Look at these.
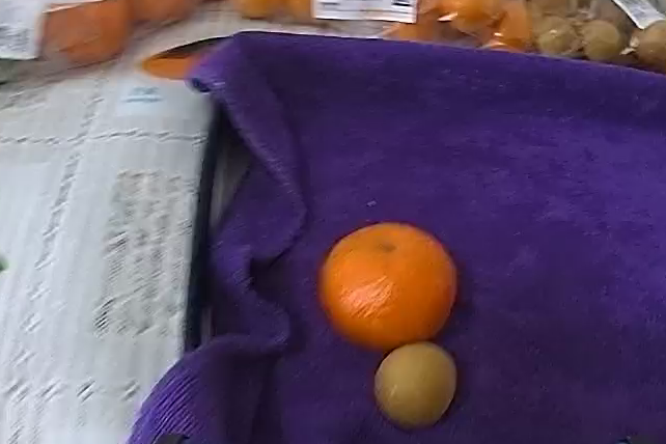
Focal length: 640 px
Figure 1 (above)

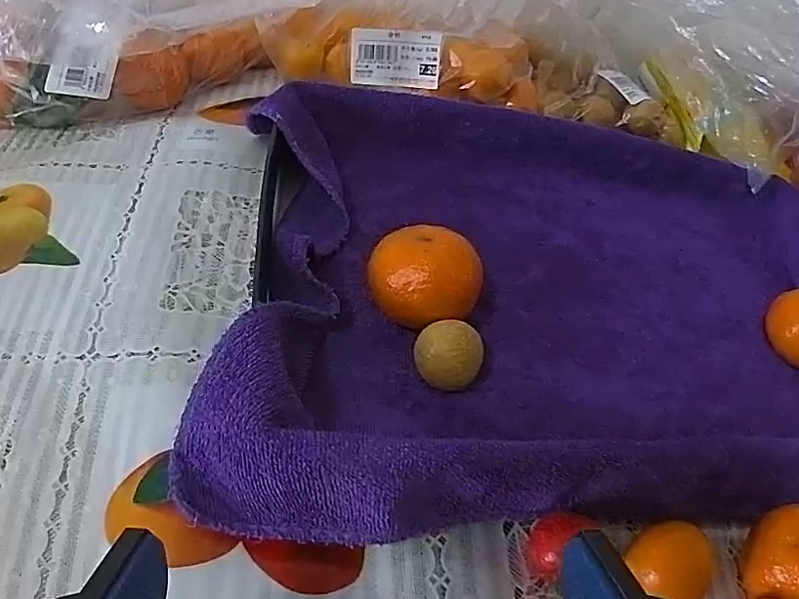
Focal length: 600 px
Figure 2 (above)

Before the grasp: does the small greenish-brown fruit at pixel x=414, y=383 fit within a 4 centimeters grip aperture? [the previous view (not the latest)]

Yes

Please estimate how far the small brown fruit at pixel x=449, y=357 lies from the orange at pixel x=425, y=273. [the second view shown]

Around 3.1 centimeters

